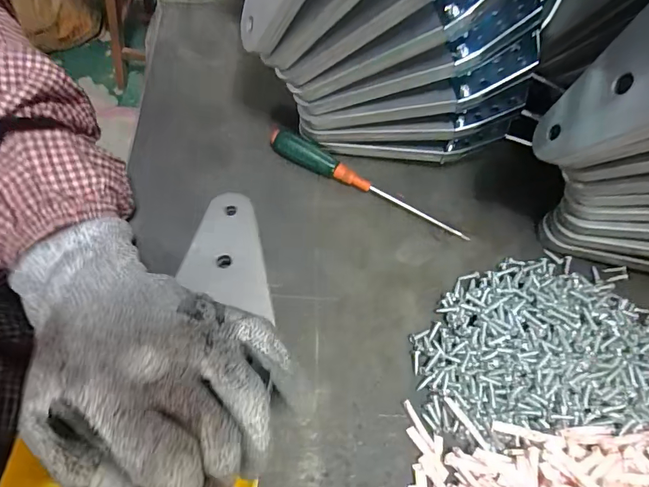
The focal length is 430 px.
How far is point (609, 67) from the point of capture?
0.678 ft

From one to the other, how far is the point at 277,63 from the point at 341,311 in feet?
0.504

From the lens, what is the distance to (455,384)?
0.259 meters

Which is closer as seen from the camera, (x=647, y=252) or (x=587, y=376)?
(x=587, y=376)

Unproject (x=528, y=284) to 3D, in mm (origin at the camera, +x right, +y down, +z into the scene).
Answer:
(128, 26, 287)

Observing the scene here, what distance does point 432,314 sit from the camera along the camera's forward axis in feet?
0.919

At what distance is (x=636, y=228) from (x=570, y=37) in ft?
0.384

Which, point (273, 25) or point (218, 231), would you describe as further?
point (218, 231)

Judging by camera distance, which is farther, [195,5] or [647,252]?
[195,5]

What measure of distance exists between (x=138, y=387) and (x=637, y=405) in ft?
0.855

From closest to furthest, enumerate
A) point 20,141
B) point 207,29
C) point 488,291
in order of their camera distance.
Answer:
1. point 20,141
2. point 488,291
3. point 207,29

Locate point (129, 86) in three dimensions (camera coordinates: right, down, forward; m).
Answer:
(-0.597, -0.480, 1.272)

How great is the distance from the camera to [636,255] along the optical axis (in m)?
0.290

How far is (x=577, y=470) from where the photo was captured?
9.18 inches

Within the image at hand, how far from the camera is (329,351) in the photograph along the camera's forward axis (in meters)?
0.266

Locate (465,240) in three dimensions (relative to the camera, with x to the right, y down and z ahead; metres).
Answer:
(0.094, -0.002, 0.299)

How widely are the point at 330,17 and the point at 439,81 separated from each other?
75mm

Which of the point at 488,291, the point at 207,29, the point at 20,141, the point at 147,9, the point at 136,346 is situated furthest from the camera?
the point at 147,9

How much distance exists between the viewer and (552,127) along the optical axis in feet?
0.762

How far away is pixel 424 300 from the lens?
0.284 meters

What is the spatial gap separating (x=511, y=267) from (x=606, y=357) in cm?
7.0

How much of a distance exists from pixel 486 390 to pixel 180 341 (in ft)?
0.578

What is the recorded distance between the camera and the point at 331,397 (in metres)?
0.256
